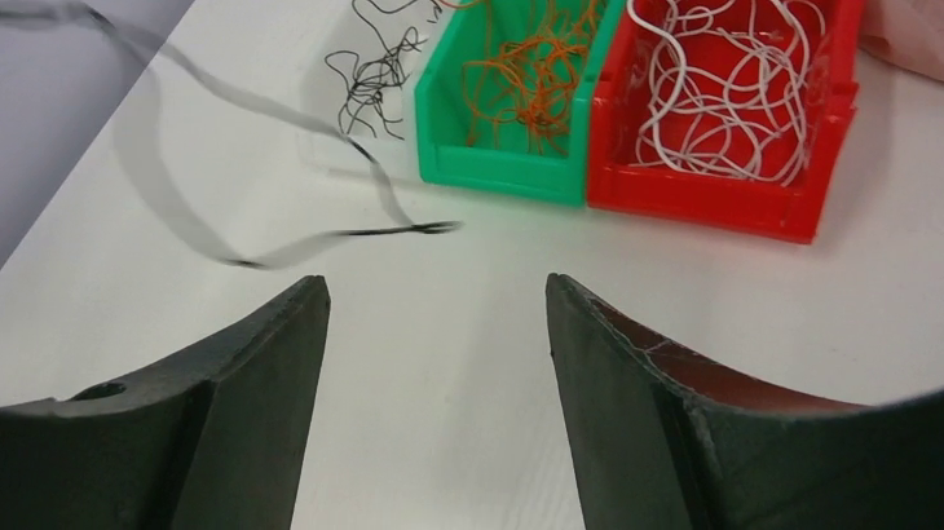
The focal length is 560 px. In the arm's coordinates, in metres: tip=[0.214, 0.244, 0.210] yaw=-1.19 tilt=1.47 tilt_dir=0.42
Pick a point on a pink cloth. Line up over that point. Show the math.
Pink cloth: at (927, 7)
Spot straight below the gripper: (581, 436)
Error right in the picture ≈ 0.237 m
Error up in the picture ≈ 0.216 m
Picture right, in the arm's axes = (cos(yaw), sin(yaw)) = (cos(-1.19), sin(-1.19)) = (0.372, -0.928)
Picture up, in the arm's axes = (-sin(yaw), cos(yaw)) = (0.928, 0.372)
Move = error right * picture right + error up * picture up = 0.237 * (0.372, -0.928) + 0.216 * (0.928, 0.372) = (0.289, -0.140) m
New position = tip + move = (0.214, 0.244) + (0.289, -0.140) = (0.503, 0.104) m
Length of the move = sqrt(0.289^2 + (-0.140)^2) = 0.321 m
Lined up already (within 0.02 m)? 0.321 >= 0.02, so no
